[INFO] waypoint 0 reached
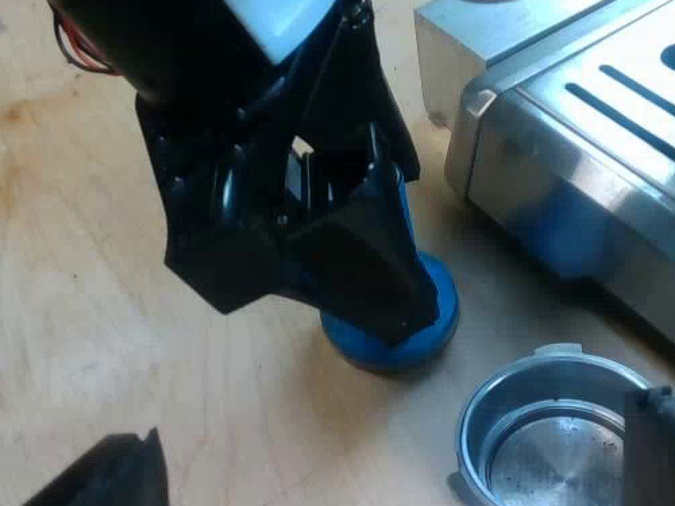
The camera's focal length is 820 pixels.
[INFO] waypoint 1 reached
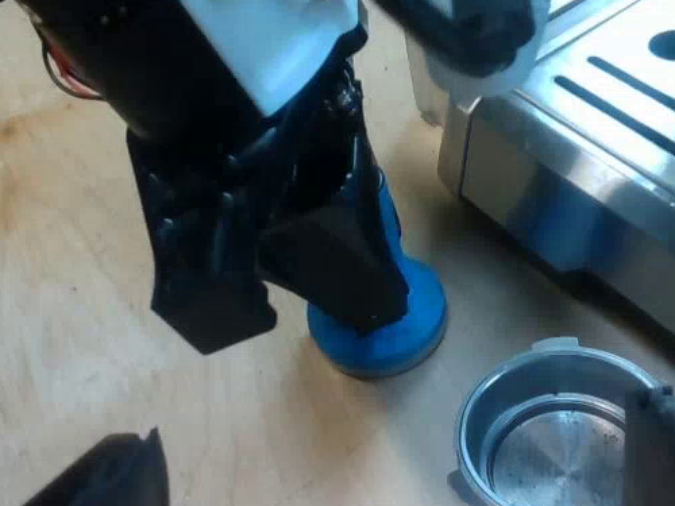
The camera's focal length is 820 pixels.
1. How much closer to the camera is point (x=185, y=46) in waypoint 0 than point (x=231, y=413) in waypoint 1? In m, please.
0.099 meters
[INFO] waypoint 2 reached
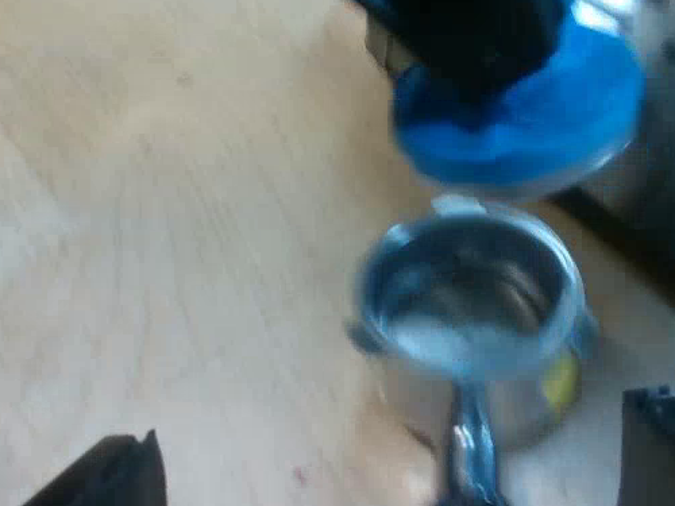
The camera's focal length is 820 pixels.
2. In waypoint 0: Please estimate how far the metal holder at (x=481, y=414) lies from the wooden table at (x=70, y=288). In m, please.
Approximately 0.191 meters
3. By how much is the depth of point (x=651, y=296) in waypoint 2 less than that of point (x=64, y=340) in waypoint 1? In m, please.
0.080 meters
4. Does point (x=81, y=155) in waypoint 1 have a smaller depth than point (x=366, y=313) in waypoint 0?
No
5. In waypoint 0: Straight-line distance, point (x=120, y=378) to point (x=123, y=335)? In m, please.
Approximately 0.021 meters
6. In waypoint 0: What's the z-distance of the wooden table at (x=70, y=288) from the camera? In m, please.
Approximately 0.348 meters
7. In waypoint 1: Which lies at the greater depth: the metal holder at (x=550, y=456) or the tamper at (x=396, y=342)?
The tamper
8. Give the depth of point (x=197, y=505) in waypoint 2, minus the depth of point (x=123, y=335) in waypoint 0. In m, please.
-0.095 meters
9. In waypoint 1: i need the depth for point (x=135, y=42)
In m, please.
Approximately 0.193 meters
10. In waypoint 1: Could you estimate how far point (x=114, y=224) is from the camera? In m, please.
Approximately 0.376 meters
